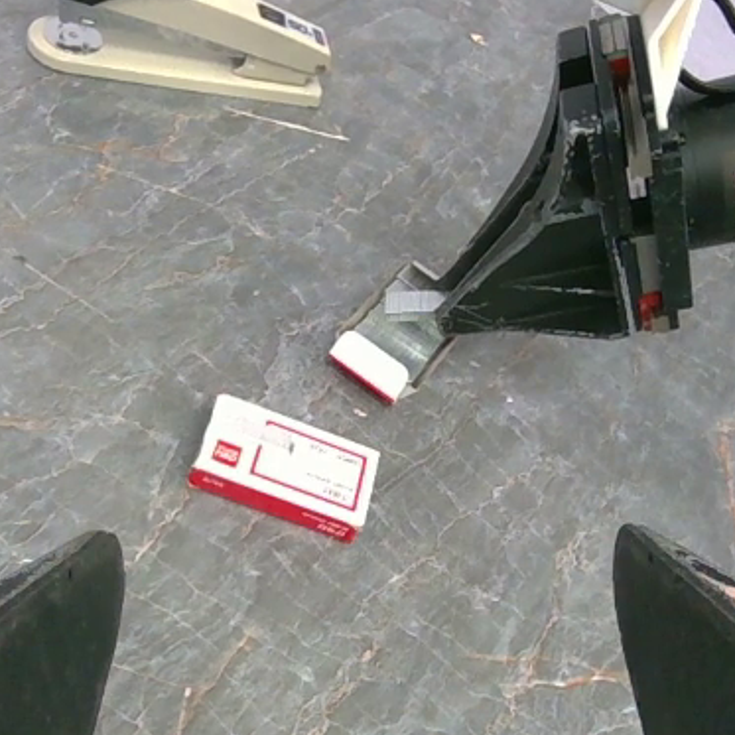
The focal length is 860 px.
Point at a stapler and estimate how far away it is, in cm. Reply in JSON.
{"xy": [267, 62], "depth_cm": 45.3}
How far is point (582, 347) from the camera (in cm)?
44.8
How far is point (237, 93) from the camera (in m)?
0.458
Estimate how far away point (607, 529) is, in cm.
38.6
